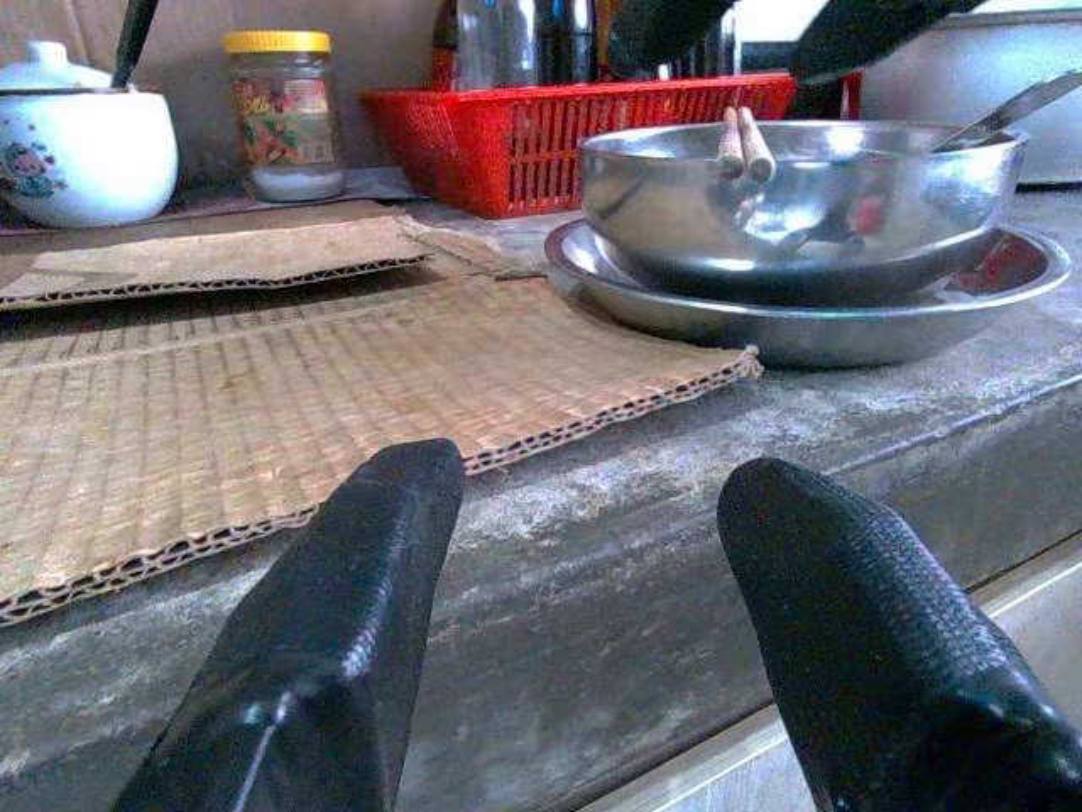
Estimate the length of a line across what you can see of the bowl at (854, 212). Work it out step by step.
Physical size ≈ 12.5 cm
Edge pixels: (584, 212), (1001, 212)
Size in the image = 1001 − 584 = 417 px
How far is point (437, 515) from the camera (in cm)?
9.1
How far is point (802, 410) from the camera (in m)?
0.194
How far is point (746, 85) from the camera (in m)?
0.499
